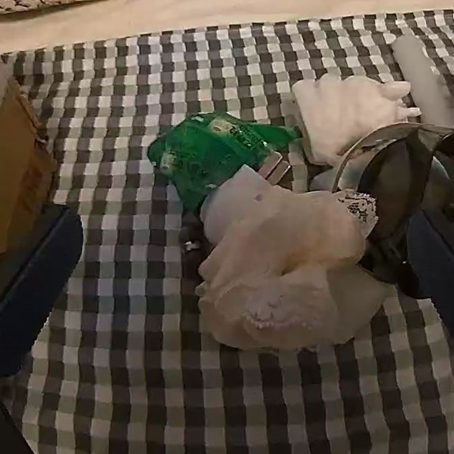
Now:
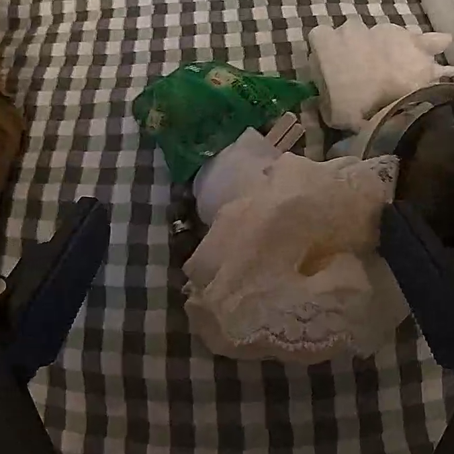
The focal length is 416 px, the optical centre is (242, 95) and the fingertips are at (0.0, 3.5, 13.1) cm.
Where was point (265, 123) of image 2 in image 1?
[258, 161]
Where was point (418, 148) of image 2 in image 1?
[378, 178]
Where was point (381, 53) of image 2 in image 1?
[351, 102]
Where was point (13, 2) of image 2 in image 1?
[37, 59]
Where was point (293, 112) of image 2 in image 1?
[279, 152]
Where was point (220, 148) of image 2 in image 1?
[221, 182]
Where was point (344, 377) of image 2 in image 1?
[329, 366]
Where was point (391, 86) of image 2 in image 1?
[360, 128]
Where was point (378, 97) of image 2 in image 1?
[348, 138]
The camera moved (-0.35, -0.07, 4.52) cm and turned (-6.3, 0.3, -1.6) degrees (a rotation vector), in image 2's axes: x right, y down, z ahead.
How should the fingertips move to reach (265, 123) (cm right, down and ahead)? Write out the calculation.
Match in image 1: (258, 161)
Lens distortion: too large to triangulate
Depth by eye: about 18.2 cm
Right of the camera = (x - centre x) * depth / focal length = (265 - 242) * 18.2 / 416 = 1.0 cm
Down from the camera = (y - centre y) * depth / focal length = (123 - 95) * 18.2 / 416 = 1.2 cm
From the fingertips = (right, down, depth) - fingertips = (1.0, 1.2, 18.2) - (0.0, 3.5, 13.1) = (1.0, -2.3, 5.1) cm
If I closed now, would that point be between the fingertips? no
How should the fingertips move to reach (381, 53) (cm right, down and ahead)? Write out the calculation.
Match in image 1: (351, 102)
Lens distortion: too large to triangulate
Depth by eye: about 18.2 cm
Right of the camera: about 6.4 cm
Down from the camera: about -1.9 cm
From the fingertips = (right, down, depth) - fingertips = (6.4, -1.9, 18.2) - (0.0, 3.5, 13.1) = (6.4, -5.4, 5.1) cm
If I closed now, would that point be between the fingertips? no
